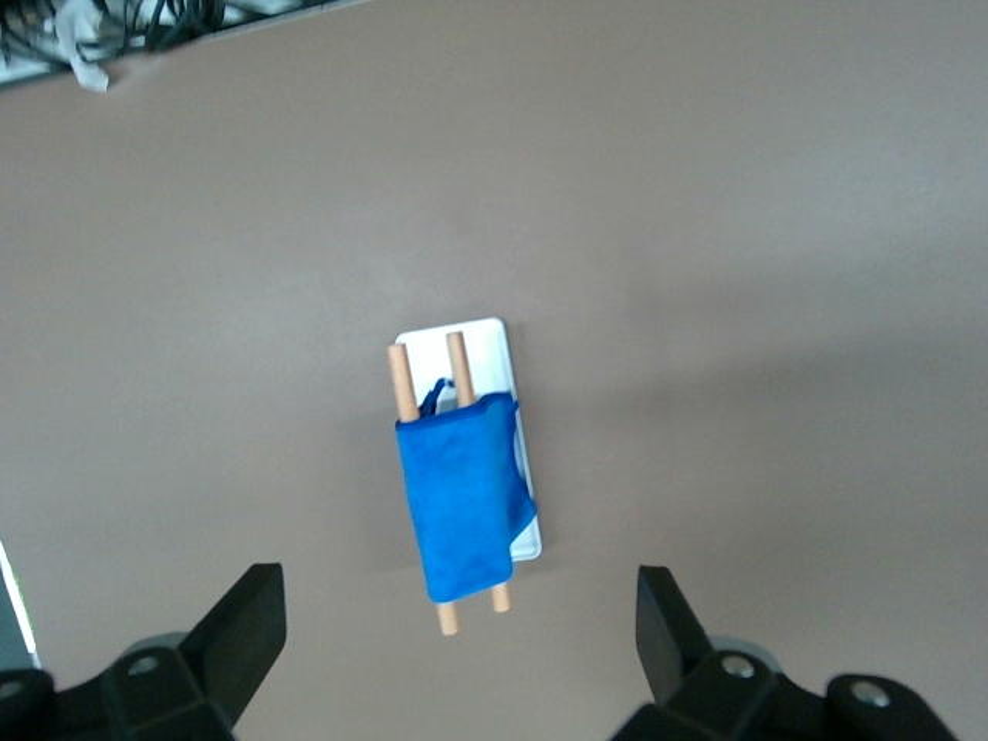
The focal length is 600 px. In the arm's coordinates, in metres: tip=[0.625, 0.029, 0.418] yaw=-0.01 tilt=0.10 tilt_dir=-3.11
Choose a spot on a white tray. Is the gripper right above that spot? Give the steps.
White tray: at (485, 335)
Spot straight below the gripper: (534, 400)
Error right in the image ≈ -0.046 m
Error up in the image ≈ 0.064 m
Image right, in the arm's axes = (cos(yaw), sin(yaw)) = (cos(-0.01), sin(-0.01)) = (1.000, -0.010)
Image up, in the arm's axes = (-sin(yaw), cos(yaw)) = (0.010, 1.000)
Move = error right × image right + error up × image up = -0.046 × (1.000, -0.010) + 0.064 × (0.010, 1.000) = (-0.045, 0.064) m
New position = tip + move = (0.625, 0.029) + (-0.045, 0.064) = (0.580, 0.093) m
Length of the move = √((-0.045)² + 0.064²) = 0.078 m
Lined up (within 0.02 m)? 0.078 ≥ 0.02, so no
